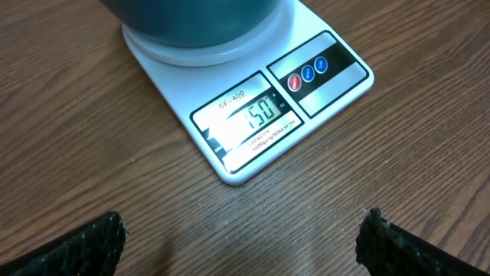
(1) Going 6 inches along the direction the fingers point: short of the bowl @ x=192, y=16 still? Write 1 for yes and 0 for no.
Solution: 0
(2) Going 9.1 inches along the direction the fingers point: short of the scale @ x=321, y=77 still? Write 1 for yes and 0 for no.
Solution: 0
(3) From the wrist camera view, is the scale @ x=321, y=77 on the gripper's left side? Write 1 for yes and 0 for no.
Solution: 0
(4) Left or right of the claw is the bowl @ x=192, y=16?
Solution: left
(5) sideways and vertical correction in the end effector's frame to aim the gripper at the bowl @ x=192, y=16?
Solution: 1.2 inches left and 2.9 inches up
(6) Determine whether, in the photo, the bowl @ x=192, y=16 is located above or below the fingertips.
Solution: above
